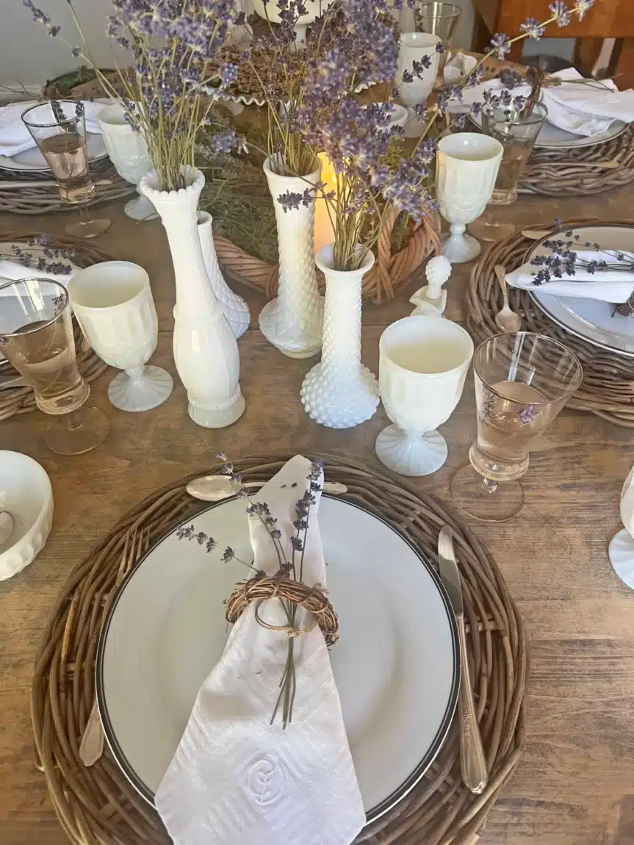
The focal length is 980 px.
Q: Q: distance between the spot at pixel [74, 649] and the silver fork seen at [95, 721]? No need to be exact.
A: Close to 6cm.
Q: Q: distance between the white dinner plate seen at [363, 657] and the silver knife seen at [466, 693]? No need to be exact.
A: Close to 8cm.
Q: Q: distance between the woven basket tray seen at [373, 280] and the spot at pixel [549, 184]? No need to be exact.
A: Close to 33cm.
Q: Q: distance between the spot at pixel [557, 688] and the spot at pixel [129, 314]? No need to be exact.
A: Close to 49cm.
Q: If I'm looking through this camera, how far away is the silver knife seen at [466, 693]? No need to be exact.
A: Roughly 72cm.
